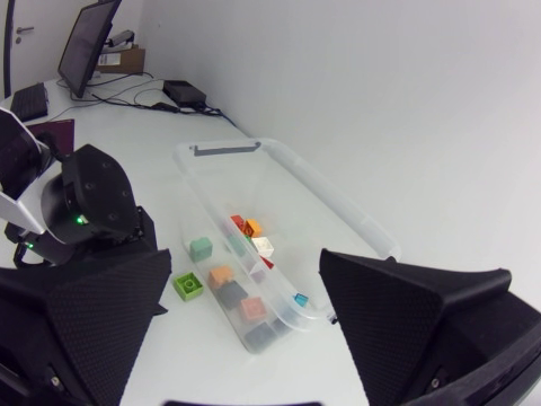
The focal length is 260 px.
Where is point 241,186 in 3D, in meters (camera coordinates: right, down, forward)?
(-0.049, -0.028, 0.438)

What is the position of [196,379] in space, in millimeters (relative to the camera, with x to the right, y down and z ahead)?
(-85, 219, 252)

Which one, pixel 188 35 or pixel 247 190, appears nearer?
pixel 247 190

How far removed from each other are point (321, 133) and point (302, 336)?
486 mm

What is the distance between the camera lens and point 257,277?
0.675ft

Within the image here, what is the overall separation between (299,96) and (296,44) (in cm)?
15.5

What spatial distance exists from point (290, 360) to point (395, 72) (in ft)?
1.841

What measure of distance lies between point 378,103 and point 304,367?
1.712ft

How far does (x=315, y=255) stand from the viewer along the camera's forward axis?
385 mm

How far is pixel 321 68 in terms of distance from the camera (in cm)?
58.6

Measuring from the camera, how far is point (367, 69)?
49.3 cm

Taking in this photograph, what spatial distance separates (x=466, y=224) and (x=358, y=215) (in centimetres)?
28.3

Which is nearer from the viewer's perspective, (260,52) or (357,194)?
(357,194)

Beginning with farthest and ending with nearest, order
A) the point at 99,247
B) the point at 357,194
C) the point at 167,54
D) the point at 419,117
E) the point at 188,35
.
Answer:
the point at 167,54 > the point at 188,35 > the point at 357,194 > the point at 419,117 > the point at 99,247

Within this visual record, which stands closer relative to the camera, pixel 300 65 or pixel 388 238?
pixel 388 238

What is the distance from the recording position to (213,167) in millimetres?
382

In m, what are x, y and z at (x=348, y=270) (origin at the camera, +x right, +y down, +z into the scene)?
(0.027, 0.023, 0.083)

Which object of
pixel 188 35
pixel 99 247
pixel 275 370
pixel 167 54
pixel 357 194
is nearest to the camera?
pixel 99 247

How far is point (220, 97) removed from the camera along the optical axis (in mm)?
968

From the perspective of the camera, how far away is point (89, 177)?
0.145 m

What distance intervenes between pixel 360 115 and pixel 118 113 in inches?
30.51

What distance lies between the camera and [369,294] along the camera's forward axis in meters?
0.069

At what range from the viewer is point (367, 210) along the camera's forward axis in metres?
0.581
